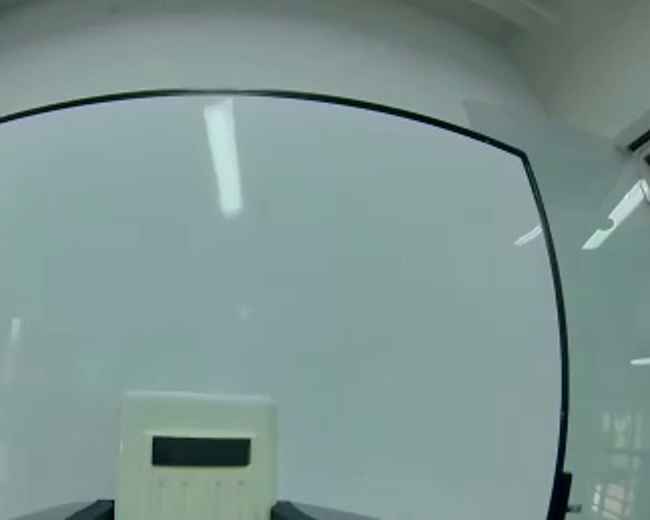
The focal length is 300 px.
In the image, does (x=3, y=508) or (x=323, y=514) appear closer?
(x=323, y=514)

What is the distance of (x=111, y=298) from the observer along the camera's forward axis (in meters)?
0.314

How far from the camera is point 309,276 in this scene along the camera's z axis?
39.5cm

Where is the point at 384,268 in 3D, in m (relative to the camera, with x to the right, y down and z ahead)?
(0.078, 0.009, 0.429)

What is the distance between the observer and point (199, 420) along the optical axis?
7.5 centimetres

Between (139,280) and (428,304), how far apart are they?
378mm

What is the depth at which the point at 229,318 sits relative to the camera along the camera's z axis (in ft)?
1.128

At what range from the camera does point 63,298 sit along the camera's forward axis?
0.295 m

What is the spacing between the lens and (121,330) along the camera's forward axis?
300 millimetres

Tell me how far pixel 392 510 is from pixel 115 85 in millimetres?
1238

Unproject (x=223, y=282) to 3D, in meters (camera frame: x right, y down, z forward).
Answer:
(-0.121, 0.024, 0.361)

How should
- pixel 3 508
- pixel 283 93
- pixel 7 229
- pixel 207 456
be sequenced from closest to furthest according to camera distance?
pixel 207 456, pixel 3 508, pixel 7 229, pixel 283 93

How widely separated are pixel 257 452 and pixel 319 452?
27.8 centimetres

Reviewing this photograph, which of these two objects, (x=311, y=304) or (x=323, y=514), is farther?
(x=311, y=304)

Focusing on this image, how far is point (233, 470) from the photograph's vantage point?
0.235 ft

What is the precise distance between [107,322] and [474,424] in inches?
19.56

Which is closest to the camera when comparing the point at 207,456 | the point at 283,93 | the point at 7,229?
the point at 207,456

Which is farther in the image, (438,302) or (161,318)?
(438,302)

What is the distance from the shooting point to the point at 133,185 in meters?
0.391

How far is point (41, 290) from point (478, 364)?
0.609 m

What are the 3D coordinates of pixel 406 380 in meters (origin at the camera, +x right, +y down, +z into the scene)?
(0.107, 0.141, 0.373)

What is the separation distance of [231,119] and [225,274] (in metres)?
0.274

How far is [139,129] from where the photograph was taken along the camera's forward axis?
1.448 feet
